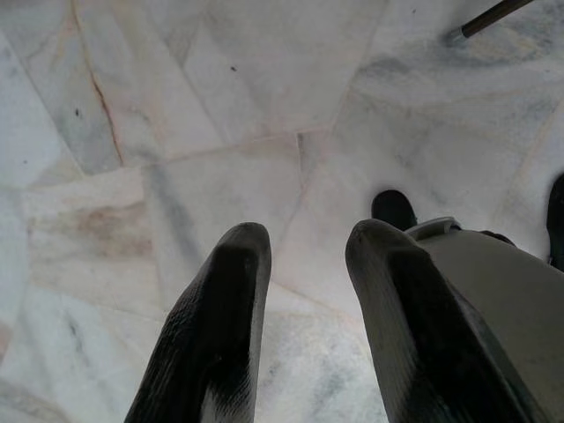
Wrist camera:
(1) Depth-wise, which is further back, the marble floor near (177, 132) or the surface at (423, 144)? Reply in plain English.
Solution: I think the marble floor near (177, 132).
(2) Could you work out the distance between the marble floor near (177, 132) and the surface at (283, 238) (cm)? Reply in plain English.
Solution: They're about 30.5 cm apart.
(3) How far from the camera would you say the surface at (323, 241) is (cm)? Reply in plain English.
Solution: 66.8 cm, roughly.
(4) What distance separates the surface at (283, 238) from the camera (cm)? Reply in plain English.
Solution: About 68.6 cm from the camera.
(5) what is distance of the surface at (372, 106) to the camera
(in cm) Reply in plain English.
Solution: Maybe 63.9 cm.
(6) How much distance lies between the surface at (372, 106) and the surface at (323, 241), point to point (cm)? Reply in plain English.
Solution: Looks like 26.1 cm.
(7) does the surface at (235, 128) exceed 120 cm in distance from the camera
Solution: no
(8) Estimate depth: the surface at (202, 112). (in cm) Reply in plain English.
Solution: It's roughly 71.0 cm from the lens.
